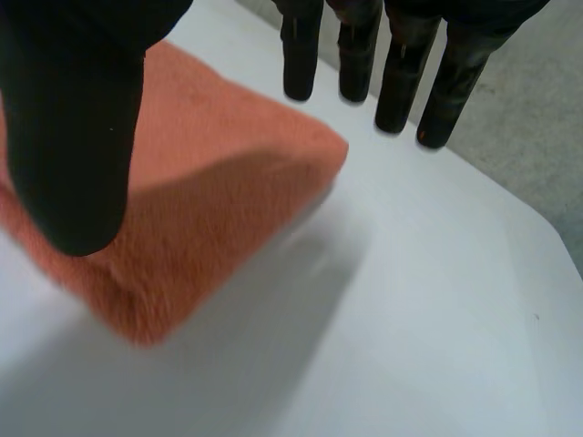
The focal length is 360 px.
How far from the camera would you say the spot at pixel [570, 126] is? I need it in metres. Digits only.
0.547
The spot at pixel [486, 84] or the spot at pixel [270, 25], which one's closer?
spot at pixel [486, 84]
Find out if the spot at pixel [544, 82] is farther than 0.78 m from the camera
no
Can you tell how far the spot at pixel [564, 118] is from the camera? I need it in metres. Digits only.
0.547
I want to know how far the spot at pixel [526, 127] is from the camera. I need it in metres. Digits only.
0.571
